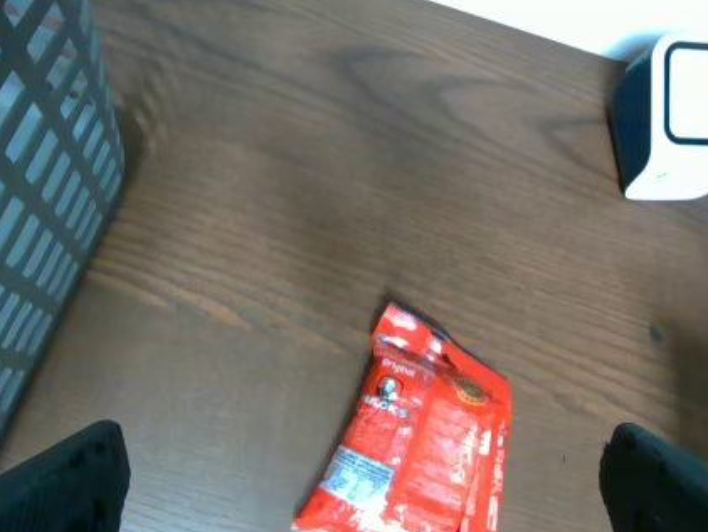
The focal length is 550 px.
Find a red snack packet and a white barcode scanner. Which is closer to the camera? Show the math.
Red snack packet: pixel (407, 497), depth: about 36.2 cm
White barcode scanner: pixel (676, 105), depth: about 44.5 cm
Compare the depths: 36.2 < 44.5
Answer: red snack packet
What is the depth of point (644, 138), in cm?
45.5
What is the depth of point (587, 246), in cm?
47.9
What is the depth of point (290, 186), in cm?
45.2
